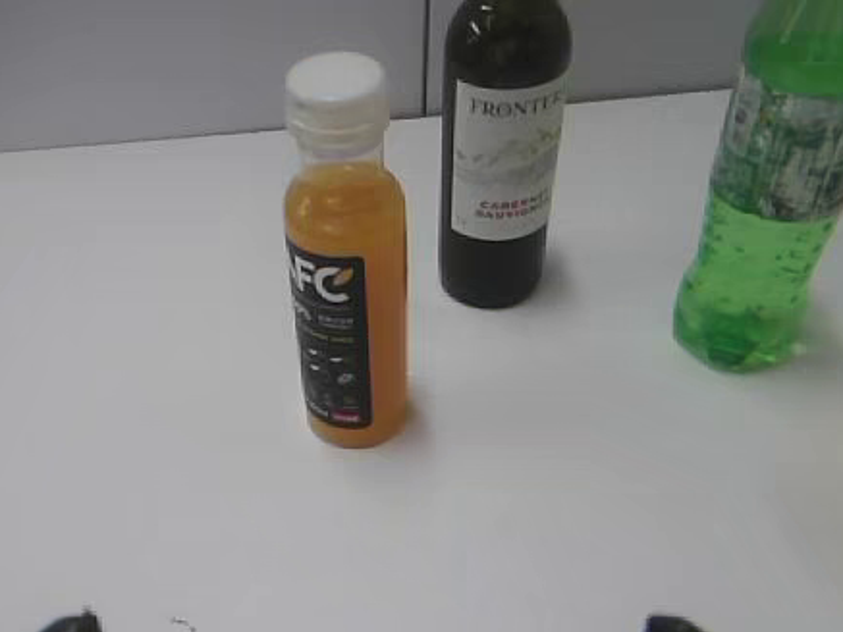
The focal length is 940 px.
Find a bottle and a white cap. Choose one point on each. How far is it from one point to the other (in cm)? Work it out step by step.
Bottle: pixel (820, 58), depth ≈ 36.4 cm
White cap: pixel (336, 91), depth ≈ 34.1 cm
Difference in the image plane ≈ 18.5 cm
Depth difference = 36.4 - 34.1 = 2.3 cm
Distance = √(difference in the image plane² + depth difference²) = √(18.5² + 2.3²) = 18.6 cm
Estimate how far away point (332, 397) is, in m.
0.446
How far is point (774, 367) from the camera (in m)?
0.503
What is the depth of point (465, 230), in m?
0.503
